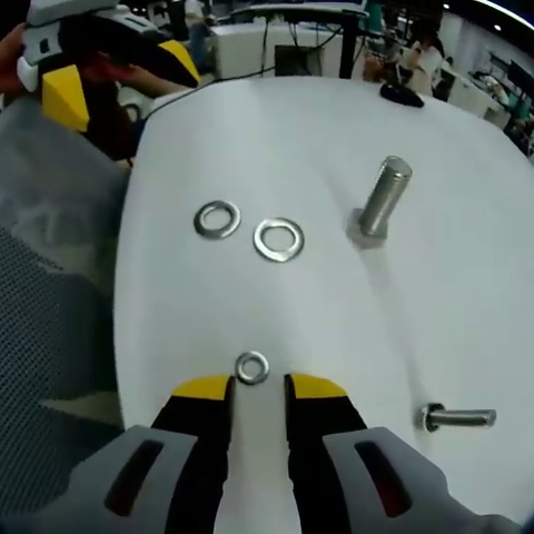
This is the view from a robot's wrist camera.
Q1. Scanning the photo from top to bottom, do you reach the large upright bolt at (x=382, y=200) after the small washer at (x=251, y=368)?
A1. no

Q2. If someone said the large upright bolt at (x=382, y=200) is to the right of the small washer at (x=251, y=368) in this photo, would they be right?
A2. yes

Q3. If someone meant to list the small washer at (x=251, y=368) and the large upright bolt at (x=382, y=200) from left to right but mistakenly went right to left, which would they name first, the small washer at (x=251, y=368) or the large upright bolt at (x=382, y=200)?
A3. the large upright bolt

Q4. In a y-up frame laid over the photo, is the y component of the offset vector from the small washer at (x=251, y=368) toward the large upright bolt at (x=382, y=200) positive or negative?
A4. positive

